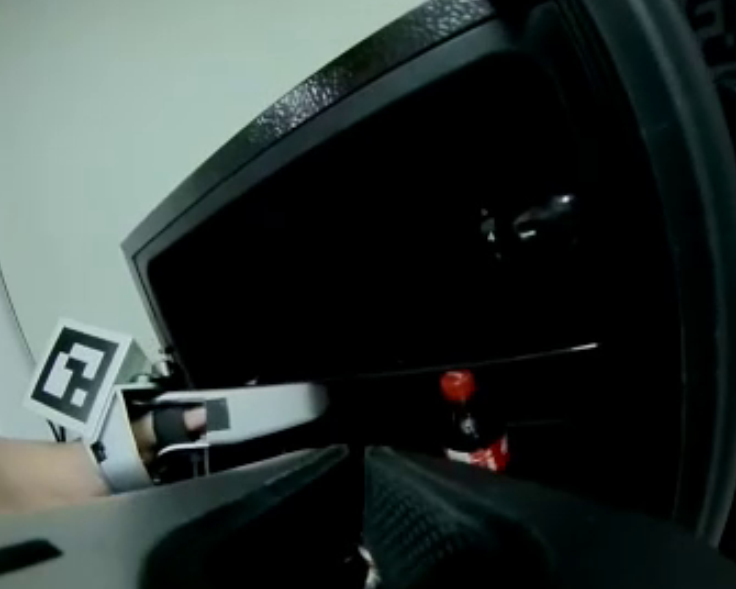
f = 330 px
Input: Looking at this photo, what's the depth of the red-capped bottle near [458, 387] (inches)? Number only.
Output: 9.6
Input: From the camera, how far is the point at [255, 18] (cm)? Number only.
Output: 77.4
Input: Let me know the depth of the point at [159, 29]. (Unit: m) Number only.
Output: 0.698
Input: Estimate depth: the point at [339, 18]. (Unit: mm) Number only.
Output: 798
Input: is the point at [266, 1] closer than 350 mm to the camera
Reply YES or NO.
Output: NO
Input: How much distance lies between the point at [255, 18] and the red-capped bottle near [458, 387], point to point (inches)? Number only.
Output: 43.9
